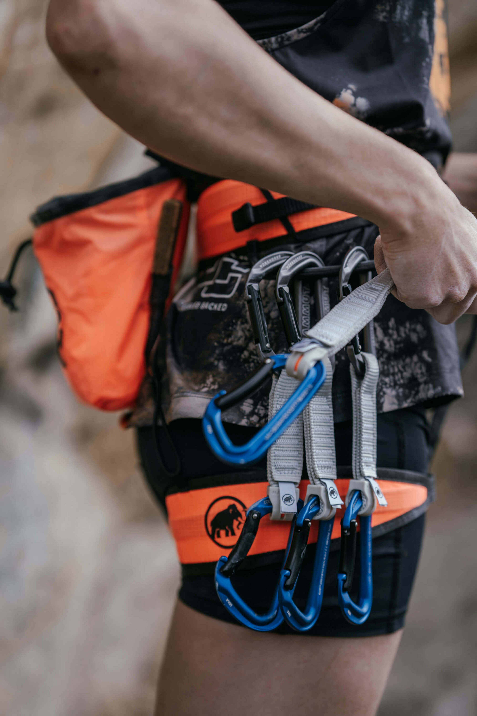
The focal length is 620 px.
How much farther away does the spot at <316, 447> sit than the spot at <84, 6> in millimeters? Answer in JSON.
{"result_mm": 126}

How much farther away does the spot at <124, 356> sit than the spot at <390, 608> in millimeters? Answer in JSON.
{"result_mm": 94}

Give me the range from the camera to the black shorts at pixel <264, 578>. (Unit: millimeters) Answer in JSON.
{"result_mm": 457}

